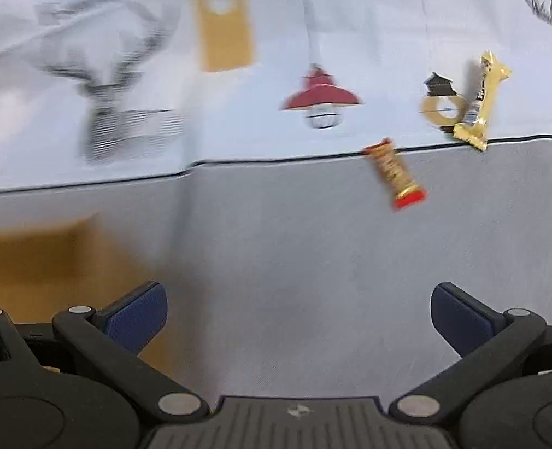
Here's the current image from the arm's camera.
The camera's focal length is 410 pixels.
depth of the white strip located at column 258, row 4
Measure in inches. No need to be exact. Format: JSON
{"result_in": 16}

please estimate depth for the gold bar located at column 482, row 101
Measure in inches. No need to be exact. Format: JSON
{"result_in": 14}

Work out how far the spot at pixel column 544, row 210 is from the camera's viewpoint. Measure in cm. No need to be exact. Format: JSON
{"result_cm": 34}

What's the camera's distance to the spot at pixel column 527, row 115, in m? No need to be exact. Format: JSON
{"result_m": 0.38}

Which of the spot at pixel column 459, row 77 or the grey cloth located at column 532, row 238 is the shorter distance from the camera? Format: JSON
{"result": "grey cloth located at column 532, row 238"}

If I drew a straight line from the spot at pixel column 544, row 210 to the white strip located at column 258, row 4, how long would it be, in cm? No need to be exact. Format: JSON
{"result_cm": 38}

